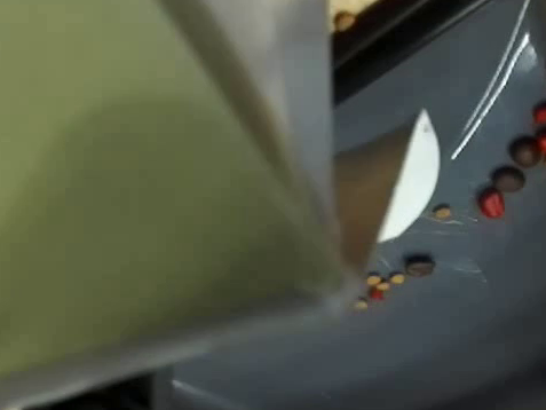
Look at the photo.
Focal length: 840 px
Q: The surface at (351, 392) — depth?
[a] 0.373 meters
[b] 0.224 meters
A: a
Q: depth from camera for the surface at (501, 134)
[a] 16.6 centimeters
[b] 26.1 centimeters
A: b
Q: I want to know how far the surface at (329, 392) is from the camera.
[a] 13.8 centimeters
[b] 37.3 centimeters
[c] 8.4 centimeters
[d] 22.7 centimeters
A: b
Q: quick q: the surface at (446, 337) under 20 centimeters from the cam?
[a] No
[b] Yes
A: a
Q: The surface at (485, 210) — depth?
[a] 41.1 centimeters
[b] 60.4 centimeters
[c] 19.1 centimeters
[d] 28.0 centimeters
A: d
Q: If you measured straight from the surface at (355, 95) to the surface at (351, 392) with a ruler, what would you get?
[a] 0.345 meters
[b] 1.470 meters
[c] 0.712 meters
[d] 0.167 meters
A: d
